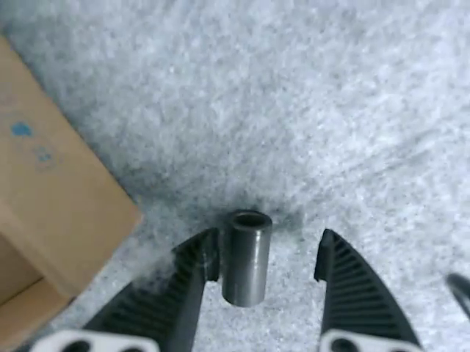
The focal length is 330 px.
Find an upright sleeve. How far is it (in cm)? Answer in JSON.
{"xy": [247, 257], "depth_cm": 12.2}
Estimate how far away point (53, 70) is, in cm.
12.6
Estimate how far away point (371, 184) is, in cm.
13.0
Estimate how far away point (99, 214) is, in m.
0.12
